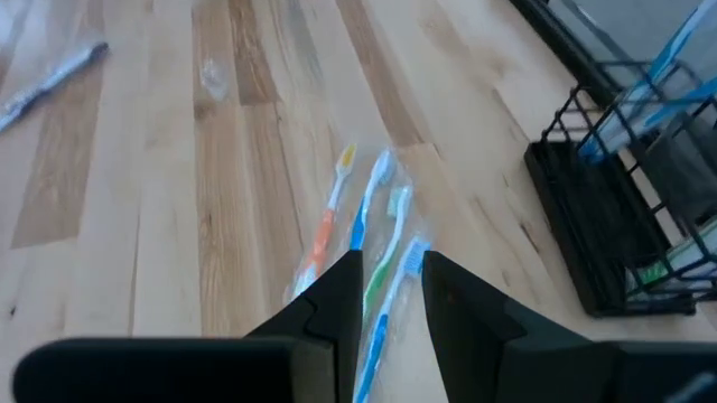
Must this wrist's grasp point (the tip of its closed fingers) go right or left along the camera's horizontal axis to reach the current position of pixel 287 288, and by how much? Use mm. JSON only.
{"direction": "left", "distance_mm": 62}

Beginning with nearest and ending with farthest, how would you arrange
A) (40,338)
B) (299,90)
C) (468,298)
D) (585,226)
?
(468,298) < (40,338) < (585,226) < (299,90)

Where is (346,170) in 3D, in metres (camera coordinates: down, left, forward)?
(-0.027, 0.011, 0.317)

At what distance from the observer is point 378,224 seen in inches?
11.41

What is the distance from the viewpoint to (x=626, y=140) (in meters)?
0.282

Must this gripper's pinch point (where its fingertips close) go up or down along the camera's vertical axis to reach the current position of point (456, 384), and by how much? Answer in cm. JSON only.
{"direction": "down", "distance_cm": 2.1}

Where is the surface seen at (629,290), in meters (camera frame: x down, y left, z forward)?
(0.062, -0.188, 0.252)

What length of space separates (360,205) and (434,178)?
71 millimetres

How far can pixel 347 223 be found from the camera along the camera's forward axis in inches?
11.41

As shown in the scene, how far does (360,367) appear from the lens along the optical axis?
9.18 inches

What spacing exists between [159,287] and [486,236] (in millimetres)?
247

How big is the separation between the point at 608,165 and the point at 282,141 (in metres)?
0.285

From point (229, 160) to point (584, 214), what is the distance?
29.7cm

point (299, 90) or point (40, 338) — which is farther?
point (299, 90)

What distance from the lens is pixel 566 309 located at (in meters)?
0.261

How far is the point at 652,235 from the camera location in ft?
0.896

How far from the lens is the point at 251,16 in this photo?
43.1 cm

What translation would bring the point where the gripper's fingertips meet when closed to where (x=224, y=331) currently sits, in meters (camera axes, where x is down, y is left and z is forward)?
(0.068, 0.100, 0.133)

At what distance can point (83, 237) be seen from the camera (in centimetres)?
27.3

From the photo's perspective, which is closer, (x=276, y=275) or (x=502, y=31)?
(x=276, y=275)

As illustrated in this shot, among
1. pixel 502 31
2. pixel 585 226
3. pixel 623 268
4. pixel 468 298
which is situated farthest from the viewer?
pixel 502 31

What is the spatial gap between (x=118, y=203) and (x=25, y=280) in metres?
0.077

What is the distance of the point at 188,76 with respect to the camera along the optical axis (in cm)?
37.1

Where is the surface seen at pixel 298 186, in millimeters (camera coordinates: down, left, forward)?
(-13, 51, 307)

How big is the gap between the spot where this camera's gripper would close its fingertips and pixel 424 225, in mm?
188

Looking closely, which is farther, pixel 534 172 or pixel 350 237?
pixel 534 172

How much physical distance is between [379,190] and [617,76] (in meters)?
0.285
